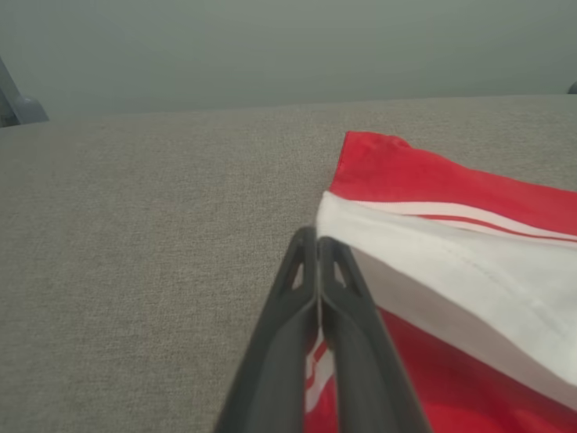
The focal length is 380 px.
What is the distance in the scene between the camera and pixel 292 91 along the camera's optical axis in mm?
629

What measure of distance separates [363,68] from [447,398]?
21.66 inches

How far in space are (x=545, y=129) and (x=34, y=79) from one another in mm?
697

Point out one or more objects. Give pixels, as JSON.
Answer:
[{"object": "sleeve", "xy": [513, 302]}]

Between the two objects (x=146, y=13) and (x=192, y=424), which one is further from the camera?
(x=146, y=13)

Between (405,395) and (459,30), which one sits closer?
(405,395)

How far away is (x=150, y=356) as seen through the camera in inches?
6.92

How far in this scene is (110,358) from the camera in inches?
6.96

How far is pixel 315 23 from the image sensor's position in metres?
0.554

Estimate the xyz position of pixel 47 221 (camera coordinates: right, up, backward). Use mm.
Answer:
(-145, -3, -244)

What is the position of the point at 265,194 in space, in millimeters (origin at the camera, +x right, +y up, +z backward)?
(-14, 14, -247)

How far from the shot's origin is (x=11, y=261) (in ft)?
0.734

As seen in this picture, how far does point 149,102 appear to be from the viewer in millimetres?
644

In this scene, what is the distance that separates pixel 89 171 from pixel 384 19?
464mm

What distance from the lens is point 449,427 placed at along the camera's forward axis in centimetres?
14.2

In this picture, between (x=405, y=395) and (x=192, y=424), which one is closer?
(x=405, y=395)

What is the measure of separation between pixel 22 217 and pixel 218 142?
0.443 ft

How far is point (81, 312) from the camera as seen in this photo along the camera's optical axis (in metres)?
0.195
